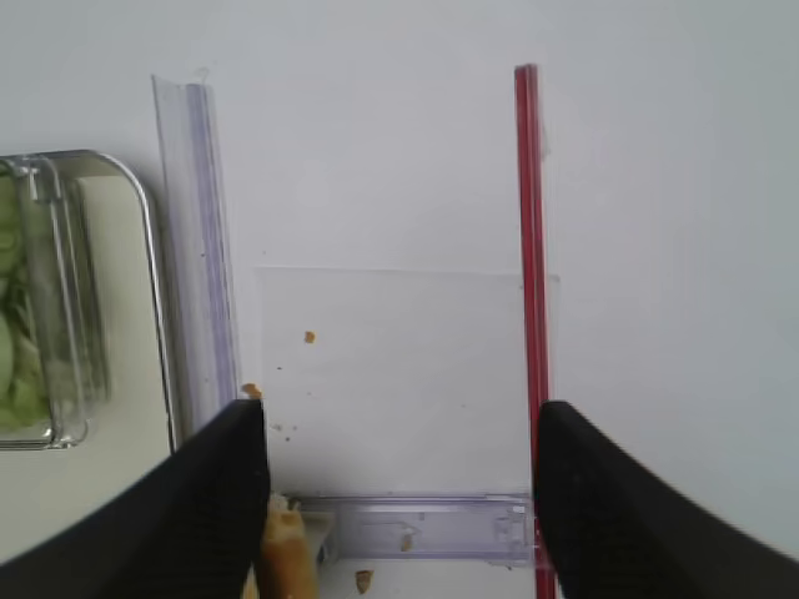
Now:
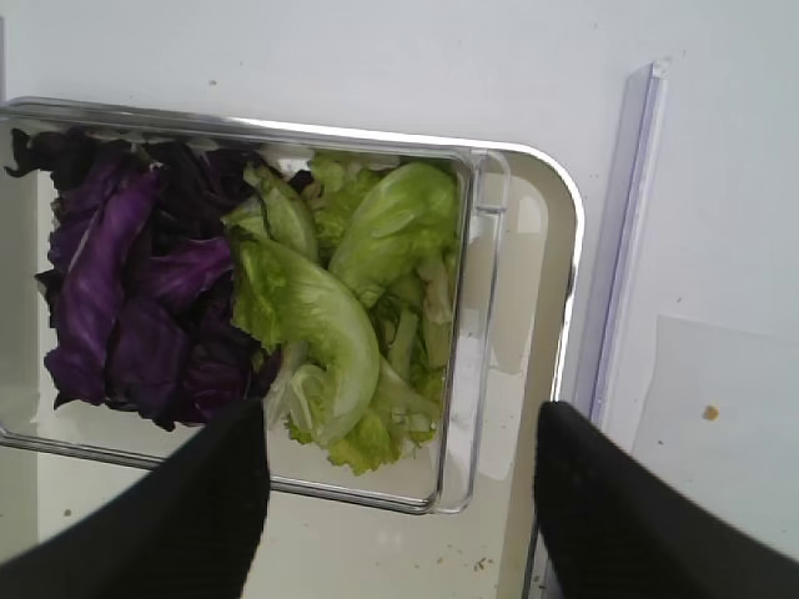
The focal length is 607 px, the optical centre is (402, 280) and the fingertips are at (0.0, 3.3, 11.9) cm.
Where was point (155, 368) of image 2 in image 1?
out of view
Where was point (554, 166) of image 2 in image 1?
[114, 161]
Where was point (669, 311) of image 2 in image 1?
[261, 263]
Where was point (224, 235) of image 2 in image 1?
out of view
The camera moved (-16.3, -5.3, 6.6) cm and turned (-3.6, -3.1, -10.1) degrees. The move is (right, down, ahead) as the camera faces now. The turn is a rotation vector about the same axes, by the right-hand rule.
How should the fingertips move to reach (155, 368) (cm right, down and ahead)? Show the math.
In image 1: out of view, so can't triangulate
Estimated depth ≈ 25.3 cm
Right of the camera = (x - centre x) · depth / focal length = (155 - 402) · 25.3 / 607 = -10.3 cm
Down from the camera = (y - centre y) · depth / focal length = (368 - 280) · 25.3 / 607 = 3.7 cm
Offset = (right, down, depth) - fingertips = (-10.3, 3.7, 25.3) - (0.0, 3.3, 11.9) = (-10.3, 0.4, 13.4) cm
Between the fingers? no
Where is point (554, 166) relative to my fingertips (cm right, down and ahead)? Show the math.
In image 1: (114, 161)
Lens distortion: small
With the camera's turn undone = (114, 161) rotated by (3.6, 3.1, 10.1) degrees = (177, 78)
Parallax in x = 177 - 554 = -377 px
Pixels from centre = 177 - 402 = -225 px
Depth = (focal length · move right - pixels from centre · move ahead) / parallax = (607 · (-16.3) - (-225) · 6.6) / (-377) = (-9894.1 - (-1485)) / (-377) = -8409.1 / (-377) = 22.3 cm
Right of the camera = (x - centre x) · depth / focal length = (554 - 402) · 22.3 / 607 = 5.6 cm
Down from the camera = (y - centre y) · depth / focal length = (166 - 280) · 22.3 / 607 = -4.2 cm
Offset = (right, down, depth) - fingertips = (5.6, -4.2, 22.3) - (0.0, 3.3, 11.9) = (5.6, -7.5, 10.4) cm
Between the fingers? no
